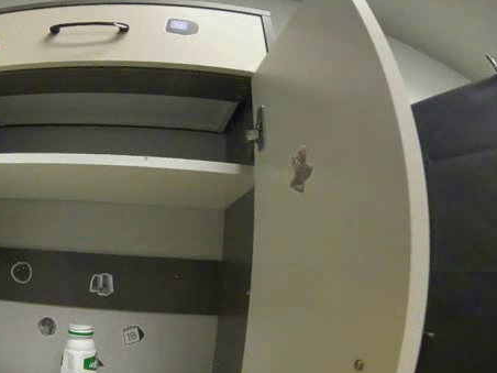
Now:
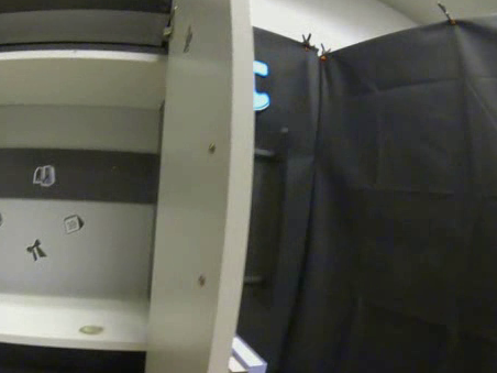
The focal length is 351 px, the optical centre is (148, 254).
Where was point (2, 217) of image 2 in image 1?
[56, 324]
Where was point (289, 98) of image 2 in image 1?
hidden
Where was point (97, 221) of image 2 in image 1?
[157, 333]
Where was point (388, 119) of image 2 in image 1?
[442, 193]
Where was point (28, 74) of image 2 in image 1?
[88, 177]
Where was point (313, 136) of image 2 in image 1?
hidden
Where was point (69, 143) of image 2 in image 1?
[128, 249]
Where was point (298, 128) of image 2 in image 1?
hidden
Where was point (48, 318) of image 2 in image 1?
out of view
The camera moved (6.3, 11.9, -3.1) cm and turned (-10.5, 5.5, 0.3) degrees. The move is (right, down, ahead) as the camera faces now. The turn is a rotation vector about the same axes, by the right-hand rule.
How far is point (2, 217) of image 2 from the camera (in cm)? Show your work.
Same point in image 1: (56, 324)
Lens distortion: too large to triangulate
Depth ~ 66.3 cm
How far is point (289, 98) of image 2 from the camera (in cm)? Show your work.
Same point in image 1: hidden, so can't triangulate
Depth ~ 107.2 cm
